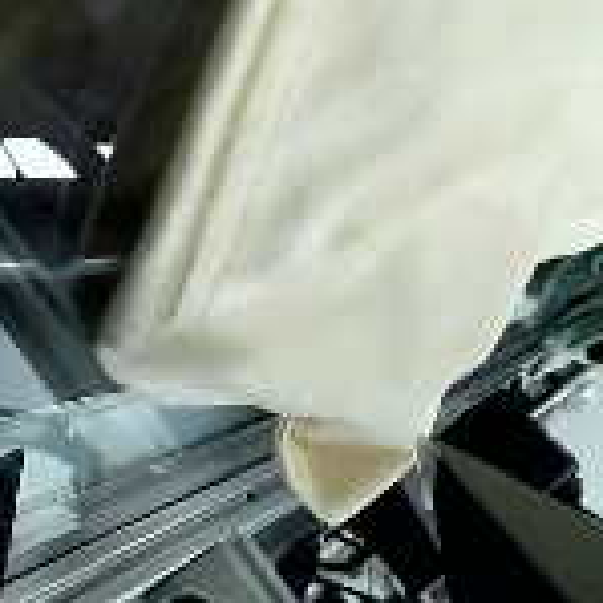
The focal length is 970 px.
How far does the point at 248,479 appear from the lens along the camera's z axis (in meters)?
0.37

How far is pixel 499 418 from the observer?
655mm

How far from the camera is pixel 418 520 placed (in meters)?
0.65

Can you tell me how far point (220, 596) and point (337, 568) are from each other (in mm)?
352

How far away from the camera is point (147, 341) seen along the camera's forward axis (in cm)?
23.0

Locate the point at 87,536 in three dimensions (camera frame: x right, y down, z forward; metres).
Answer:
(-0.065, 0.071, 0.288)

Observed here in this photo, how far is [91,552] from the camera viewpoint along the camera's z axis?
0.934ft

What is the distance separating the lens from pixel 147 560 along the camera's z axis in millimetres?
306

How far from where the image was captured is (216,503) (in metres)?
0.34

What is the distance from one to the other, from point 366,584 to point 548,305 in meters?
0.29

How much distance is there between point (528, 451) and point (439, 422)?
0.273 ft

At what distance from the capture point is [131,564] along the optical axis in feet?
0.98

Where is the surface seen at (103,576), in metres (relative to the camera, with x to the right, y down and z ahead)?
(-0.060, 0.084, 0.289)

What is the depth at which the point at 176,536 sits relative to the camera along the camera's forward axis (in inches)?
12.51

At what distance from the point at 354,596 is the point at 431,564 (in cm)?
6.0

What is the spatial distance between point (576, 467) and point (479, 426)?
0.07m

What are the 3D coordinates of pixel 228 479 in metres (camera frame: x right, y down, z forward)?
(-0.027, 0.066, 0.355)
